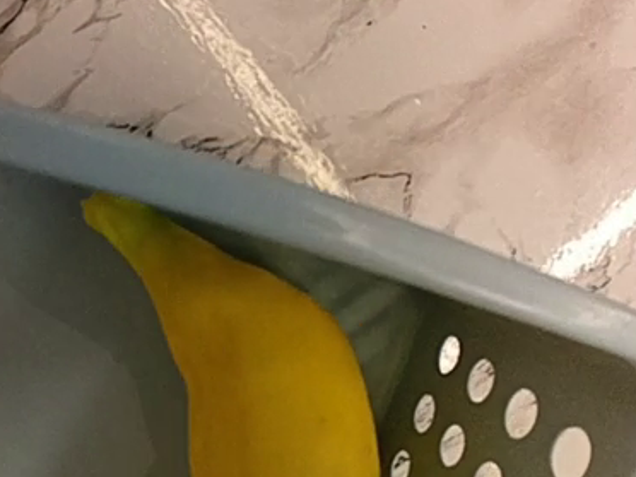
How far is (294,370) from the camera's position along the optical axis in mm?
83

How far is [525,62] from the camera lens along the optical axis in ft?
0.47

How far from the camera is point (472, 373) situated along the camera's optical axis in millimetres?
113

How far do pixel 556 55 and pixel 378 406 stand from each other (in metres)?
0.10

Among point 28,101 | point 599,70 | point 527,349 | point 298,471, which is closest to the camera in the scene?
point 298,471

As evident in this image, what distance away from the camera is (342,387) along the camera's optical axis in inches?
3.34

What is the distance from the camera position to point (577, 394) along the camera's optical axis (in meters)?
0.08

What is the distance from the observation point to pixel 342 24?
0.13m

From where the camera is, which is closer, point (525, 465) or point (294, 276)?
point (525, 465)

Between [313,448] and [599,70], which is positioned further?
[599,70]

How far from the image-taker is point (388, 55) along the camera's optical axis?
13.6 cm

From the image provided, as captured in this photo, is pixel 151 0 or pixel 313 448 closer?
pixel 313 448

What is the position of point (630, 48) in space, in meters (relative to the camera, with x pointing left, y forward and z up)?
(-0.090, 0.146, 0.056)

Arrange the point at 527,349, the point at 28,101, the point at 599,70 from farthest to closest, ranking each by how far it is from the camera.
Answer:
the point at 599,70, the point at 28,101, the point at 527,349

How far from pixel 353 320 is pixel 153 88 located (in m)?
0.07

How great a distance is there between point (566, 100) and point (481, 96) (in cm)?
2.6

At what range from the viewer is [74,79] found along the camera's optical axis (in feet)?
0.41

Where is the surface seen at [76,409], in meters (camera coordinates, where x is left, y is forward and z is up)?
(0.061, 0.132, -0.043)

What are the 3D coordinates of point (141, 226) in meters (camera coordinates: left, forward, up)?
(0.033, 0.106, 0.003)

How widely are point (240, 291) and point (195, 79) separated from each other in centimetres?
6.3

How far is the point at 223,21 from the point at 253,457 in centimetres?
9.8

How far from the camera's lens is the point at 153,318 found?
0.13m
